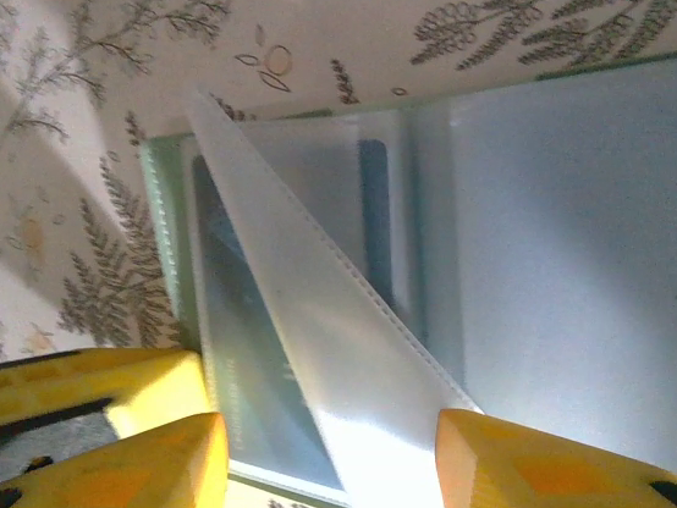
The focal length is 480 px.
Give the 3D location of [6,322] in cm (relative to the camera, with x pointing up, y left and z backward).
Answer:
(-2.9, 14.1, -19.7)

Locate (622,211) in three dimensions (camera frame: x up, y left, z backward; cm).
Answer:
(0.8, -5.4, -9.1)

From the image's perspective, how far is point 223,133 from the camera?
0.12 meters

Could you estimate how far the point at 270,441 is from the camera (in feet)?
0.45

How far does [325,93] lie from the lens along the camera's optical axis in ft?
0.38

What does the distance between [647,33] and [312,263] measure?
0.08m

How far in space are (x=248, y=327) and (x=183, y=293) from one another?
0.03 meters

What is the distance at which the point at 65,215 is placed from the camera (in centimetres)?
16.8

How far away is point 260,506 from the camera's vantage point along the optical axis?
0.481 ft

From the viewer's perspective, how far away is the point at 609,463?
0.07 m

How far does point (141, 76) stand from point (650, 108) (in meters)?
0.13

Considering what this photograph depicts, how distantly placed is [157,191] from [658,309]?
0.432 feet

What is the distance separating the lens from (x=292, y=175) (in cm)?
11.8

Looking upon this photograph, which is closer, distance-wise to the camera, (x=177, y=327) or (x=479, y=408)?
(x=479, y=408)

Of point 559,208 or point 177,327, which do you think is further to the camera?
point 177,327

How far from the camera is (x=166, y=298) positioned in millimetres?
150

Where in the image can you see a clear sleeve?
(298, 280)

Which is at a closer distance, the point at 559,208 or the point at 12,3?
the point at 559,208
